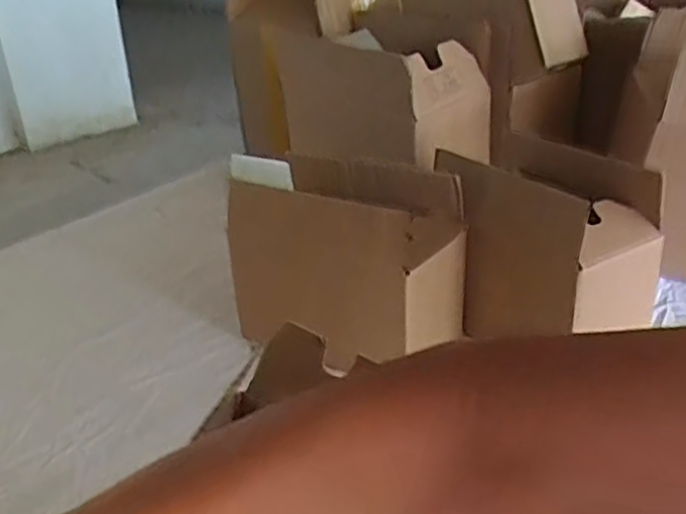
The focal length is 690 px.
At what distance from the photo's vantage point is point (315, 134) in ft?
3.340

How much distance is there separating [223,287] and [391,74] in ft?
0.965

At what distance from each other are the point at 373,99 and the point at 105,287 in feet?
1.255

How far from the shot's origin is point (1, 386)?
2.064 ft

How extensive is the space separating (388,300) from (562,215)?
0.164 metres

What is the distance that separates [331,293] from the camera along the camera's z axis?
579 millimetres

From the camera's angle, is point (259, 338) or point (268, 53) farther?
point (268, 53)

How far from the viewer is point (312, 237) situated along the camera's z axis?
56.6 cm

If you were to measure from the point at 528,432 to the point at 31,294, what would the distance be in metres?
0.675

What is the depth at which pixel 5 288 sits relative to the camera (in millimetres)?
780

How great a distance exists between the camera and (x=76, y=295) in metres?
0.758

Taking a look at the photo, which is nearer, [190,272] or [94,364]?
[94,364]

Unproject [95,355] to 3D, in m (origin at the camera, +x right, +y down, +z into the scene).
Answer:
(-0.239, 0.095, 0.663)

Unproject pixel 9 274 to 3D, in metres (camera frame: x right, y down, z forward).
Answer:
(-0.389, 0.021, 0.802)

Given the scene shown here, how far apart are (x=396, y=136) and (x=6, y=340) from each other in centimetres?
49.9

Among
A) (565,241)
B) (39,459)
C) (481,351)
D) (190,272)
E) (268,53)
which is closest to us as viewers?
(481,351)

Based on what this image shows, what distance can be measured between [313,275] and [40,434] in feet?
0.850

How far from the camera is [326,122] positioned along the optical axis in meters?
0.973

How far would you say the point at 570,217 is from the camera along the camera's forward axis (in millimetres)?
572

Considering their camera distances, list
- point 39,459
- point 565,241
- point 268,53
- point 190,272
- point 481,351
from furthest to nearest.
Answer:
point 268,53
point 190,272
point 565,241
point 39,459
point 481,351

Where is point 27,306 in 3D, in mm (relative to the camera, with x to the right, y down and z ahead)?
(-341, 54, 744)

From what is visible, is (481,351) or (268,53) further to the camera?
(268,53)

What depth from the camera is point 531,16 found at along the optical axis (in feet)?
2.744
